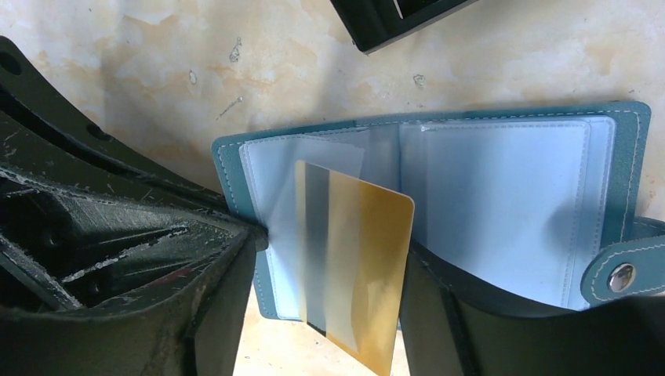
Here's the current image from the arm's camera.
Does the thin tan-yellow credit card at pixel (353,274) fall at a range of less than 0.3 meters from the camera? yep
the depth at the teal-blue stitched card holder at pixel (502,204) in meters? Roughly is fine. Leave out the unit. 0.13
Camera distance of point (620,92) in meters? Roughly is fine. Leave out the unit. 0.12
How much distance separates the camera from point (143,117) in meters? Roughly is fine. Leave out the unit. 0.17
Under 0.089 meters from the camera, point (148,242)? nope
Depth estimate for point (498,261), please. Report lengths in meters. Roughly is fine. Leave out the unit. 0.13
What distance separates point (353,16) from the camera in meters? Roughly is fine. Leave out the unit. 0.10
How far from the camera would you say point (566,72) is in meters? Roughly is fine. Leave out the unit. 0.12
